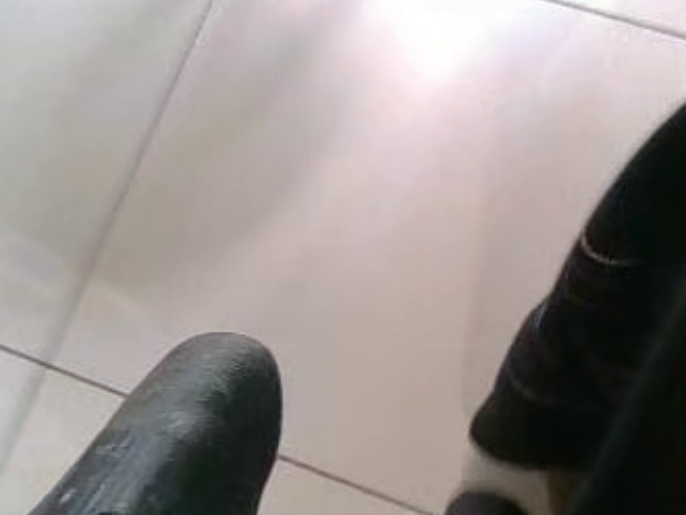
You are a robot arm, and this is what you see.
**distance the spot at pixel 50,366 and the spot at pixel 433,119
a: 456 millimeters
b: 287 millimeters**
a

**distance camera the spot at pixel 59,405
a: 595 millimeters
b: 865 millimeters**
b

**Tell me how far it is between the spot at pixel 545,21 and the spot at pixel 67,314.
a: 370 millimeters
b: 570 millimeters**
b

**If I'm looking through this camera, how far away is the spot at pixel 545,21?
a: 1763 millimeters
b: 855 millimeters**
b

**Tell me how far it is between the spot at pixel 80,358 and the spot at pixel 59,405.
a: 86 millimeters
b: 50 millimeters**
b

